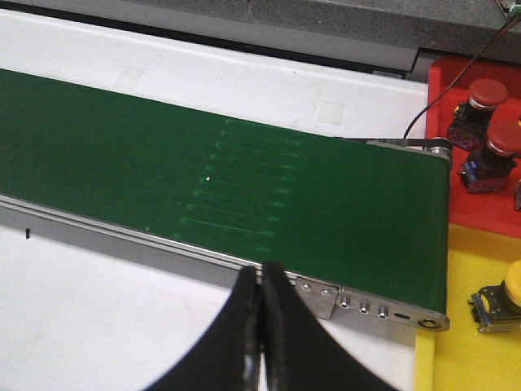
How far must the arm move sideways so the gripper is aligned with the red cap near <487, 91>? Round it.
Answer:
23 centimeters right, more or less.
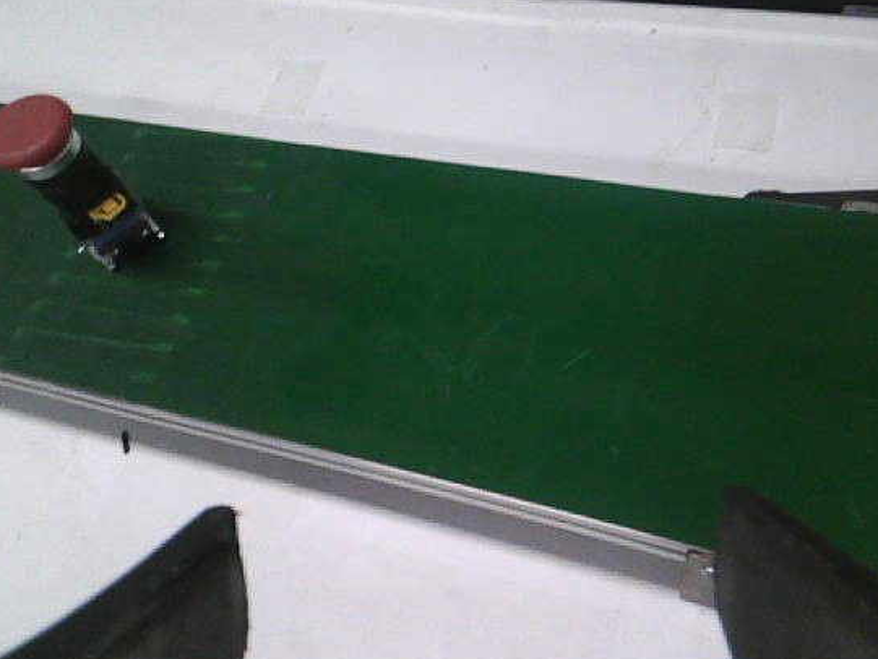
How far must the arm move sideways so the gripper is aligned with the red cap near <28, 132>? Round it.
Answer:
18 centimeters left, more or less.
